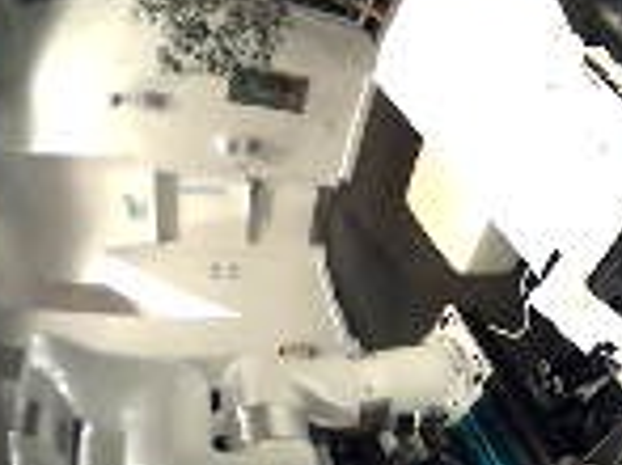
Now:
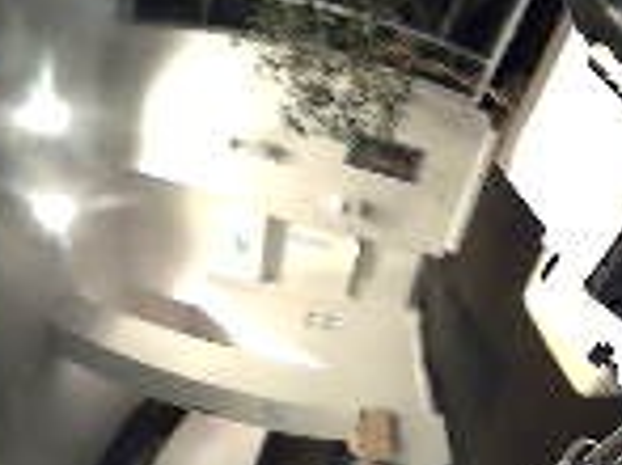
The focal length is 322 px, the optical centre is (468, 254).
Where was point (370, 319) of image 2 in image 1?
[274, 263]
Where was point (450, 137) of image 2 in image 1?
[333, 62]
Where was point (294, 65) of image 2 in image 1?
[170, 4]
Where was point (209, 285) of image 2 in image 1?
[108, 257]
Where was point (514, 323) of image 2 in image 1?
[412, 240]
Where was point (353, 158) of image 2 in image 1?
[233, 93]
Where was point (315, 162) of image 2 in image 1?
[197, 104]
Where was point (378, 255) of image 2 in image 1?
[273, 194]
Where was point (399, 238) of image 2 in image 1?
[292, 173]
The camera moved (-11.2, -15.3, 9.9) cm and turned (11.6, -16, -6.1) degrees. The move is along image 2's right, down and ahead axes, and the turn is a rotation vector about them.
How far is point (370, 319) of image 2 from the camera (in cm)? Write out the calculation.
Same point in image 1: (274, 263)
Lens distortion: too large to triangulate
Depth: about 416.8 cm
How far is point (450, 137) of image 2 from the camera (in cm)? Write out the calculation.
Same point in image 1: (333, 62)
Lens distortion: too large to triangulate
Depth: about 317.7 cm
